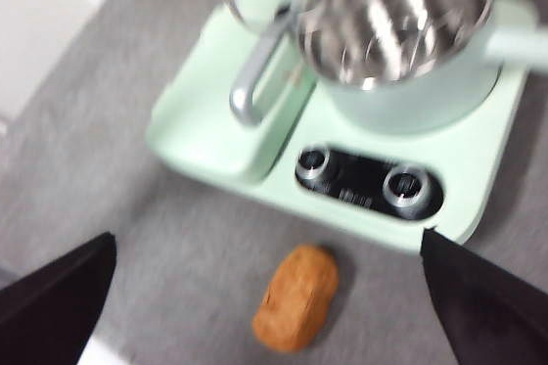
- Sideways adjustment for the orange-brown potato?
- right by 1.7 centimetres
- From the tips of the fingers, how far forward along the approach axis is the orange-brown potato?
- around 18.0 centimetres
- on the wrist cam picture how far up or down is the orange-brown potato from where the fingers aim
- down by 19.4 centimetres
